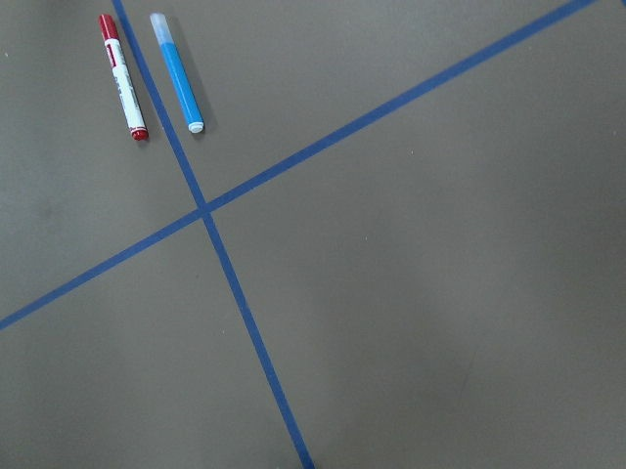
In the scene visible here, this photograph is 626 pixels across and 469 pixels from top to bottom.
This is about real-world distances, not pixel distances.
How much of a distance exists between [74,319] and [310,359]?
269 mm

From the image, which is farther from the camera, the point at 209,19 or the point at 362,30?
the point at 209,19

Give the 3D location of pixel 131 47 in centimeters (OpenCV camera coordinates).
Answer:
(-19.3, -19.8, 47.9)

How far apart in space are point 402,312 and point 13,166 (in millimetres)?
471

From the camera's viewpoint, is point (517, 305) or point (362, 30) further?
point (362, 30)

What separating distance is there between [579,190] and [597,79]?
85 millimetres

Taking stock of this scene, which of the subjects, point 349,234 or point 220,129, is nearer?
point 349,234

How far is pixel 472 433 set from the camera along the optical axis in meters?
0.358

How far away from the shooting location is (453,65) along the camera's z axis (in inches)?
14.80

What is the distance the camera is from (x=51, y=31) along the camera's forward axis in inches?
20.28

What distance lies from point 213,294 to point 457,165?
0.252 metres

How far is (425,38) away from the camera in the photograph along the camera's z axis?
0.384m

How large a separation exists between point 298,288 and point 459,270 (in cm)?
14.0

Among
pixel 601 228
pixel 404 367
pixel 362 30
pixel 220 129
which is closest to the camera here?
pixel 601 228

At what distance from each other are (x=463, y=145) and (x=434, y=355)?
6.86 inches

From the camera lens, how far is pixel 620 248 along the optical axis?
33.3cm

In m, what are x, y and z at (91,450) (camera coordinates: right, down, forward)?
(-0.233, 0.229, 0.472)

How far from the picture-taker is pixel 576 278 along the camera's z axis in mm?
341

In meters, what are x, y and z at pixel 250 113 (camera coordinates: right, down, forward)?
(-0.060, -0.114, 0.432)

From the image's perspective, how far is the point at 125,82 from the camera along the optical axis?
0.464 m

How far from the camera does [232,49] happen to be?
1.449ft

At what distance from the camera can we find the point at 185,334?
44.3 cm

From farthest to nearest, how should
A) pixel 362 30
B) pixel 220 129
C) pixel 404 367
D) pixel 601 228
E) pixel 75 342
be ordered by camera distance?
pixel 75 342 > pixel 220 129 > pixel 362 30 > pixel 404 367 > pixel 601 228
